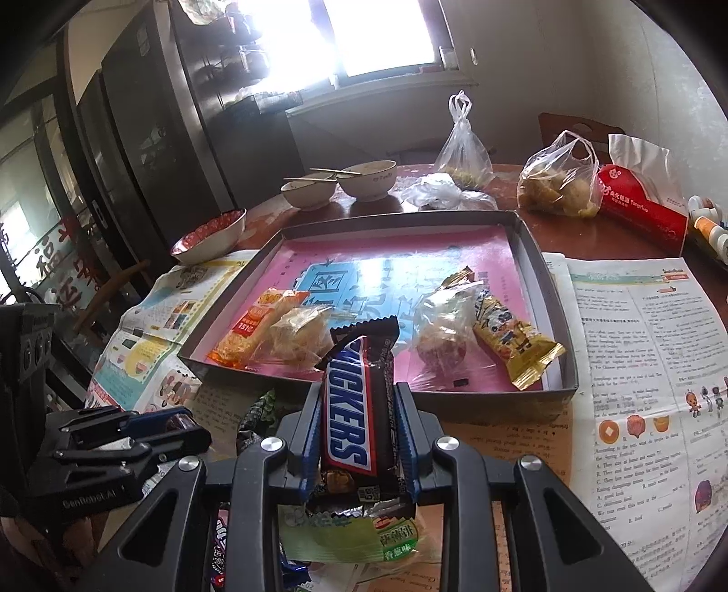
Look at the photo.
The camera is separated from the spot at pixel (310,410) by 0.097 m.
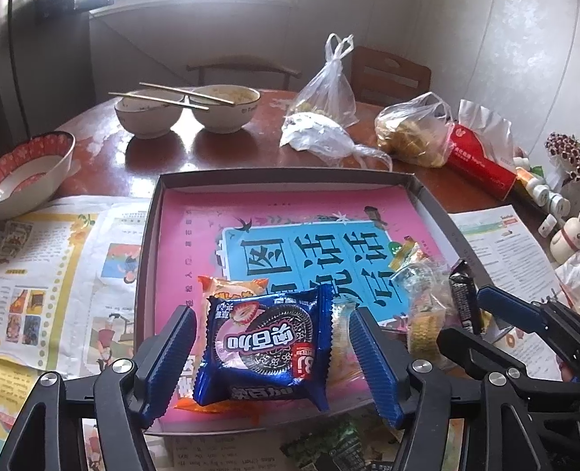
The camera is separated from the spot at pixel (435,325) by 0.160 m.
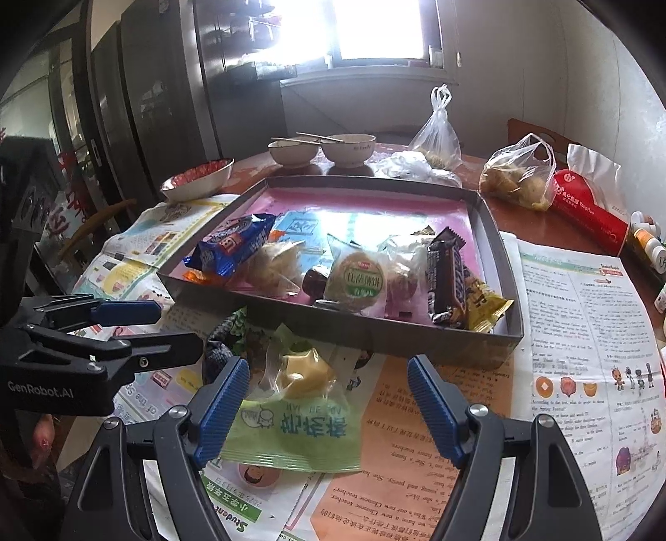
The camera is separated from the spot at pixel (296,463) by 0.117 m.
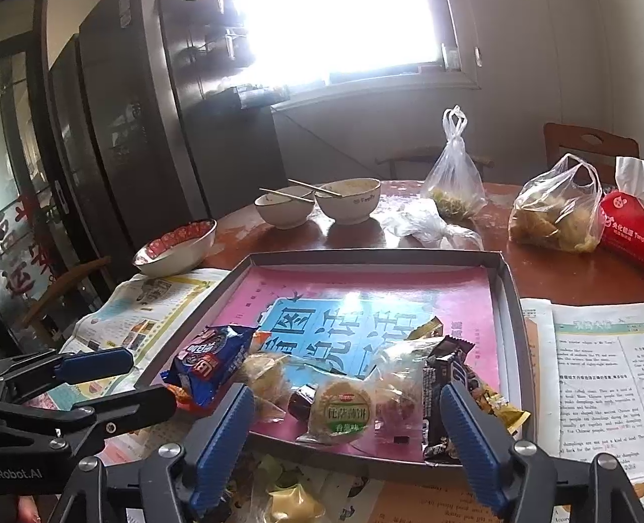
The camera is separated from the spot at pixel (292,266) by 0.383 m.
